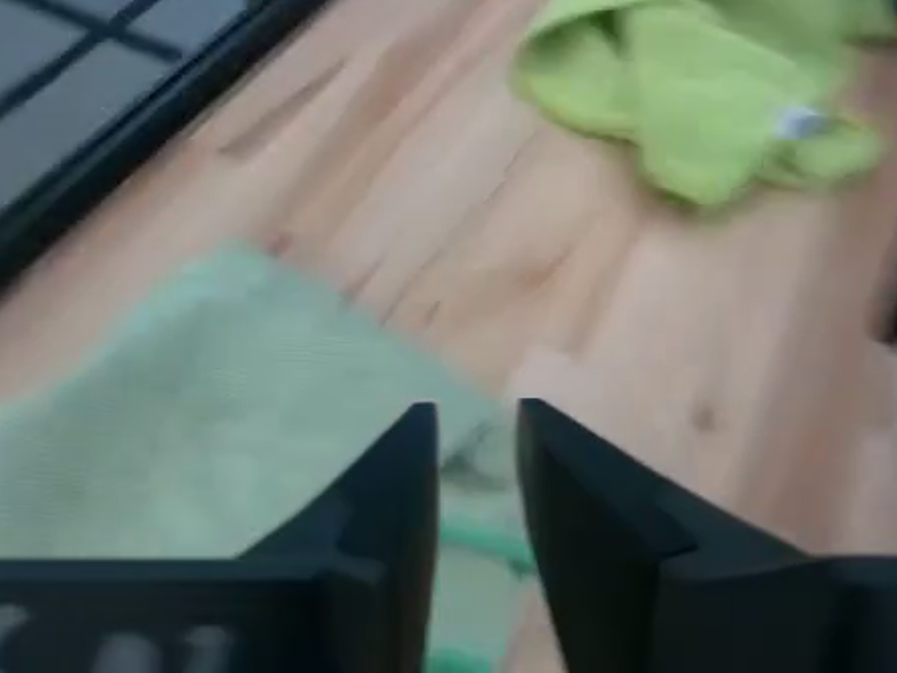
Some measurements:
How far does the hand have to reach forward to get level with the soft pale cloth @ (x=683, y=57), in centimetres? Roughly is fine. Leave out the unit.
26

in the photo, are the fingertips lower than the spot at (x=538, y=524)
no

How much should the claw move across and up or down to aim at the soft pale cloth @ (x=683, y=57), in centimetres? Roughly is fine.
13 right / 7 up

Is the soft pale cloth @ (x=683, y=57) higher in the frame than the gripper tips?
yes

